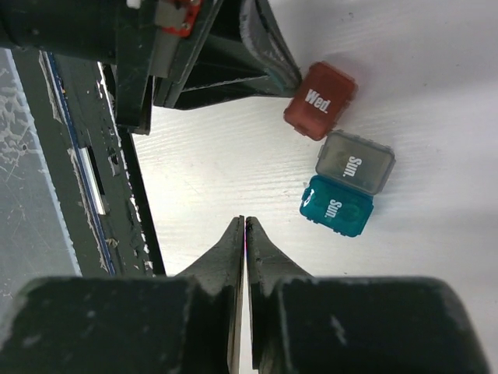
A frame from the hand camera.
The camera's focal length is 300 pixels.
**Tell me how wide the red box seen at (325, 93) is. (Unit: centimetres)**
~2.8 cm.

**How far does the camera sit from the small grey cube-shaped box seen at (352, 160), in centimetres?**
~17.2 cm.

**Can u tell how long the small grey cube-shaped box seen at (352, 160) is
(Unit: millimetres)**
~39 mm.

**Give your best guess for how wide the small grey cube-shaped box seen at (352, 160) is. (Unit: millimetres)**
~28 mm.

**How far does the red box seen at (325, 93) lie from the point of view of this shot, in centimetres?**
~16.9 cm.

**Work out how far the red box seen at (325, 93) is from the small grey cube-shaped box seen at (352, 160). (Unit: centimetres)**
~4.0 cm.

